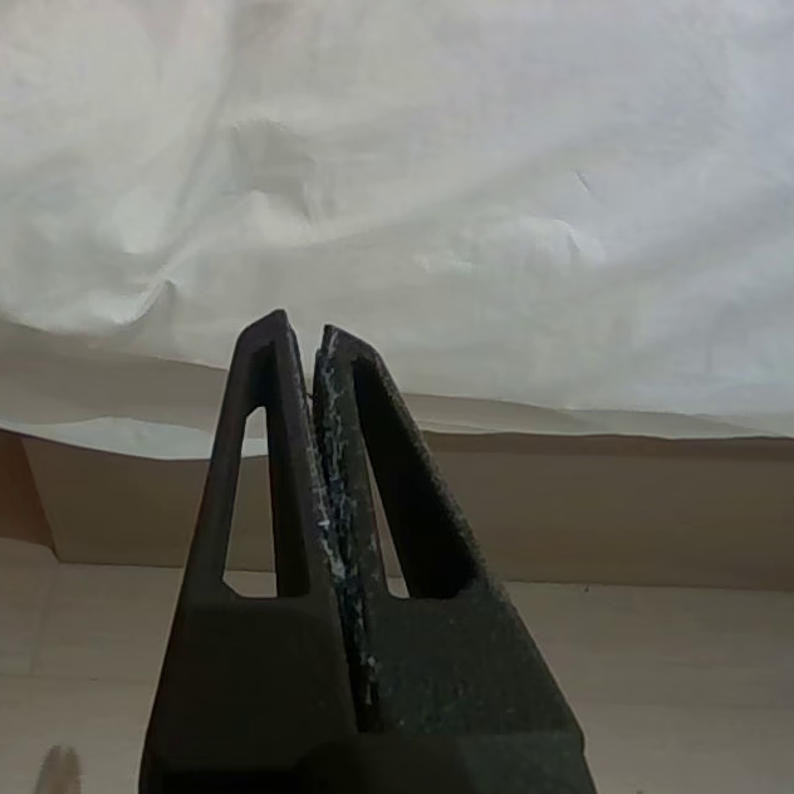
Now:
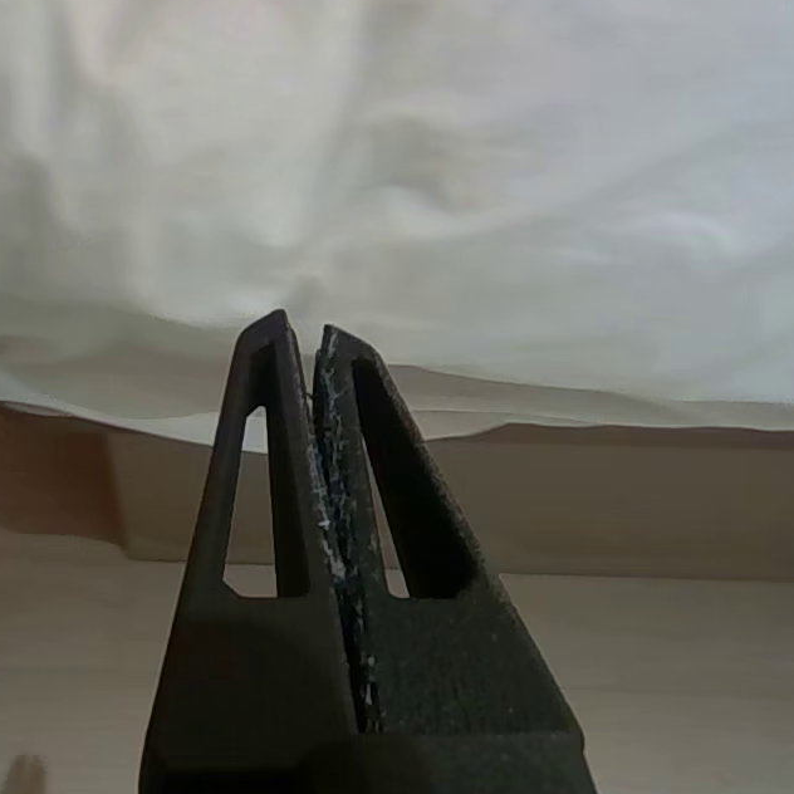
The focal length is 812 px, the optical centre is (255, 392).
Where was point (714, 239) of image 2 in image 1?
[581, 246]
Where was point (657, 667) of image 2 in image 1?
[583, 674]
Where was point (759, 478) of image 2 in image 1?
[681, 484]
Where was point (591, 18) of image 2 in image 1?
[452, 19]
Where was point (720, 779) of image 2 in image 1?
[638, 788]
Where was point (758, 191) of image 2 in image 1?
[625, 197]
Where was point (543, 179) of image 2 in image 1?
[404, 184]
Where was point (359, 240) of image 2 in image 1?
[221, 247]
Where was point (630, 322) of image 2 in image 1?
[500, 330]
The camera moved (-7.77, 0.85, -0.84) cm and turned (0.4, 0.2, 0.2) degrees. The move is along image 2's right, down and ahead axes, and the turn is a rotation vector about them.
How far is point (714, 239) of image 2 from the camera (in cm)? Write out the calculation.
In image 1: (581, 246)
Lens distortion: small
Corrected for the turn = (581, 246) rotated by (-0.4, -0.2, -0.2) degrees = (577, 251)
Shift in x = 577 - 714 = -137 px
Pixels from centre = 577 - 255 = 322 px
Depth = (focal length × move right - pixels from centre × move ahead) / shift = (812 × (-7.77) - 322 × (-0.84)) / (-137) = (-6309.24 - (-270.48)) / (-137) = -6038.76 / (-137) = 44.1 cm
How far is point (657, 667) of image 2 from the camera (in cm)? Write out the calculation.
In image 1: (583, 674)
Lens distortion: small
Corrected for the turn = (583, 674) rotated by (-0.4, -0.2, -0.2) degrees = (581, 679)
Shift in x = 581 - 657 = -76 px
Pixels from centre = 581 - 255 = 326 px
Depth = (focal length × move right - pixels from centre × move ahead) / shift = (812 × (-7.77) - 326 × (-0.84)) / (-76) = (-6309.24 - (-273.84)) / (-76) = -6035.4 / (-76) = 79.4 cm
